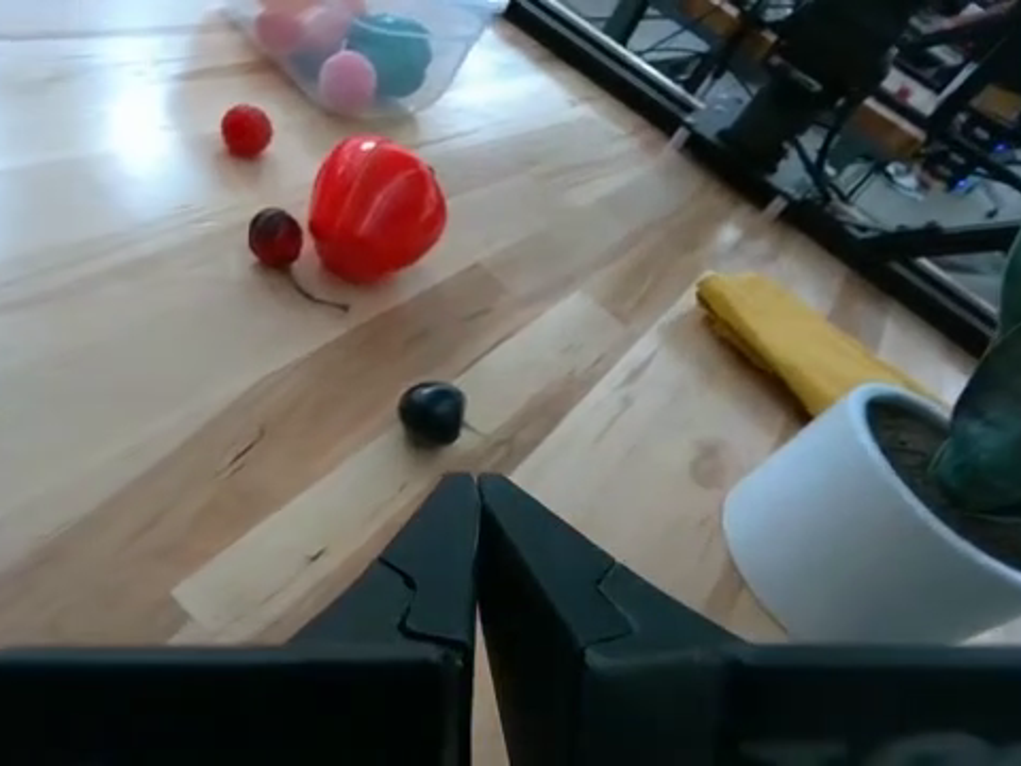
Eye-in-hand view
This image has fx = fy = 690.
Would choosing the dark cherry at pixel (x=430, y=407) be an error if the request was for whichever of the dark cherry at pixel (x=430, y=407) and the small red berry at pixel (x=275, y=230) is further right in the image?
no
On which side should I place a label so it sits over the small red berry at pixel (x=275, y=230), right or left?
left
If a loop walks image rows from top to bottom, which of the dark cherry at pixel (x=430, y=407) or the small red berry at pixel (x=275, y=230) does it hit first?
the small red berry
